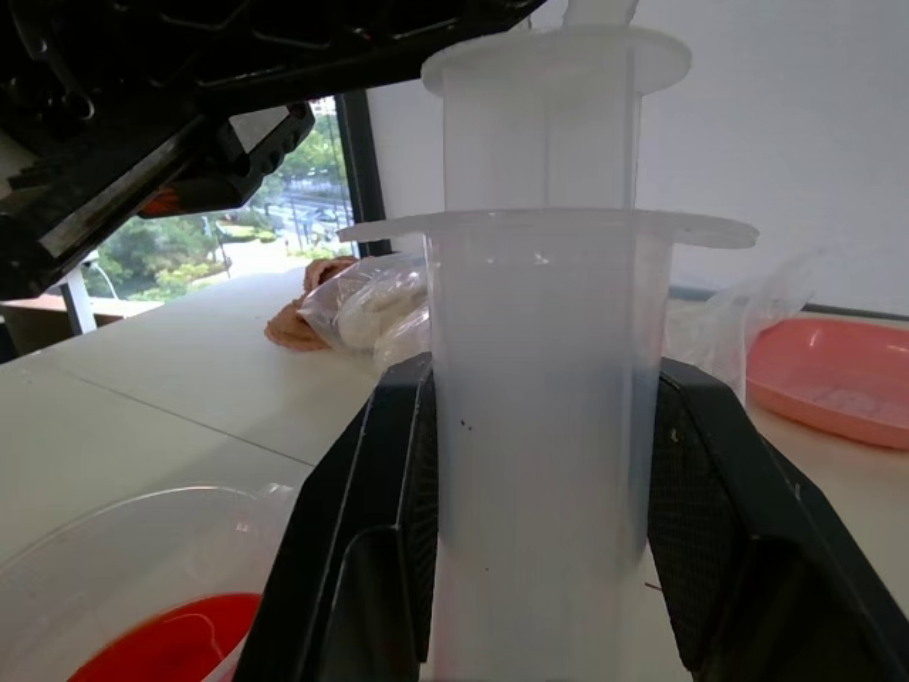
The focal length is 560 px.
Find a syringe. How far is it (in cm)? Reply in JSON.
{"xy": [548, 426], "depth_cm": 7.9}
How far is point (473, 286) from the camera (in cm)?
7.9
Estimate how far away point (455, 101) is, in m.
0.080
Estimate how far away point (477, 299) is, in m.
0.079
